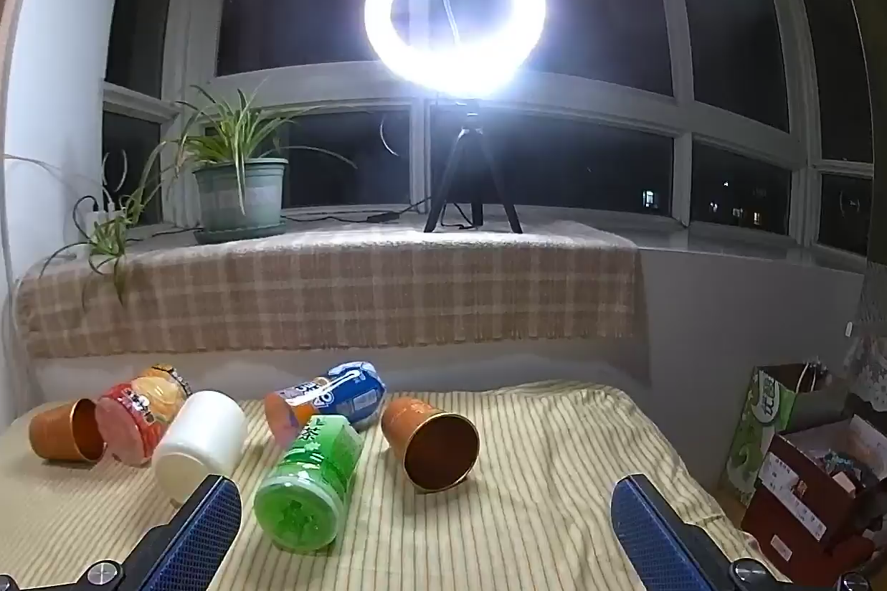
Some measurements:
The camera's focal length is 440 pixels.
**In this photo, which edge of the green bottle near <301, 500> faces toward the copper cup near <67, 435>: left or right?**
Left

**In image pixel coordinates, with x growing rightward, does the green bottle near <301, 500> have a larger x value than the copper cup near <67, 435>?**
Yes

